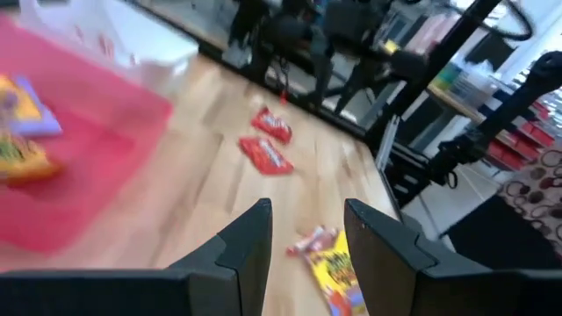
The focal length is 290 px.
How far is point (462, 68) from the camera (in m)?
2.189
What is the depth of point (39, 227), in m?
0.225
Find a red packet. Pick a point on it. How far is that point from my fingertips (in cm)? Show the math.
Where the fingertips would meet: pixel (309, 210), depth ~ 11.0 cm
Red packet: pixel (272, 163), depth ~ 46.3 cm
Forward = object depth - fingertip depth = 46.3 - 11.0 = 35.3 cm
Right of the fingertips ~ -2.8 cm
Down from the fingertips ~ -1.4 cm
Straight-line distance = sqrt(forward**2 + right**2 + down**2) = sqrt(35.3**2 + (-2.8)**2 + (-1.4)**2) = 35.4 cm
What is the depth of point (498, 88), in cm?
200.7
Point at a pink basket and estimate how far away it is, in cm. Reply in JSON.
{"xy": [111, 115], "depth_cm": 33.6}
